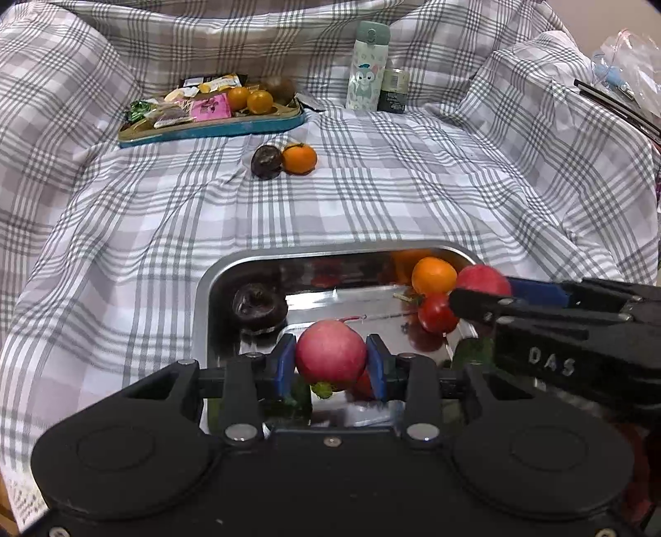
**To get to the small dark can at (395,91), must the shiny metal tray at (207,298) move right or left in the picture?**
Right

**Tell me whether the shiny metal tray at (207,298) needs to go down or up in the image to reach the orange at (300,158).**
Up

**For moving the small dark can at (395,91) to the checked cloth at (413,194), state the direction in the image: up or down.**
Down

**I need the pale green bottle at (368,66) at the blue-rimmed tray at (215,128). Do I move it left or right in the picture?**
Left

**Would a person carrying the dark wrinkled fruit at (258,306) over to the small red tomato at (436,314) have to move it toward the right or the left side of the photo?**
Right

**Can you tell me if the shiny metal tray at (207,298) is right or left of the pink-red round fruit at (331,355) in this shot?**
Left

